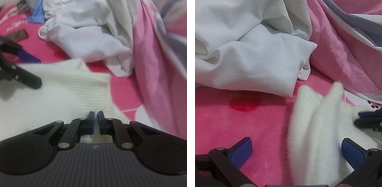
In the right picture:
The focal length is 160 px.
Q1. Which one is more in the foreground, the point at [257, 53] or the point at [216, 143]?
A1. point at [216, 143]

Q2. Which one is more in the foreground, the fuzzy cream-white knitted garment at [314, 128] or the point at [373, 61]?
A2. fuzzy cream-white knitted garment at [314, 128]

Q3. Which one is more in the foreground, the point at [276, 166] or the point at [242, 26]?
A3. point at [276, 166]

Q4. Which one is more in the foreground, the point at [261, 165] or the point at [306, 112]?
A4. point at [261, 165]

Q5. Distance between the fuzzy cream-white knitted garment at [314, 128] and the point at [261, 165] please
Give it in cm. Round it. Just the number.
A5. 6

